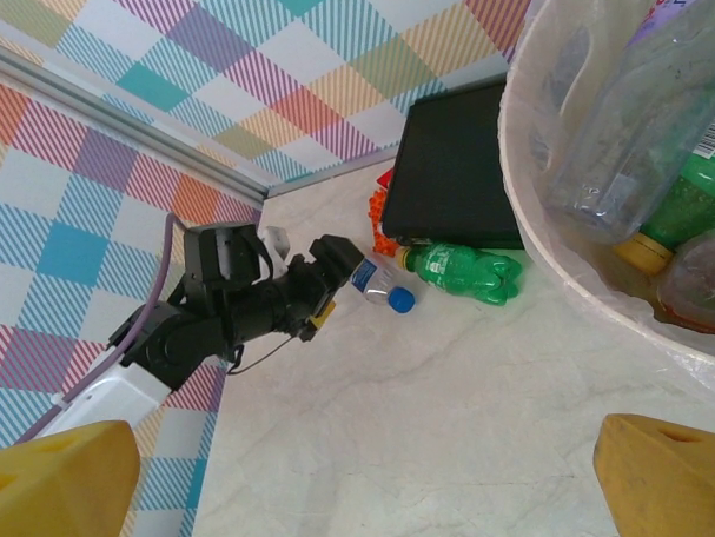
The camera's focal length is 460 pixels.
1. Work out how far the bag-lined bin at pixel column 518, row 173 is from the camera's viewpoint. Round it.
23 centimeters
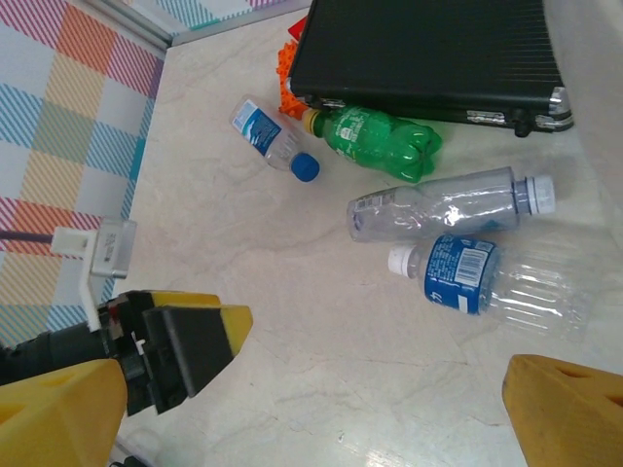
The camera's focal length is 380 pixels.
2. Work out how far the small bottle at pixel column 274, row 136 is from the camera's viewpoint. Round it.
46 centimeters
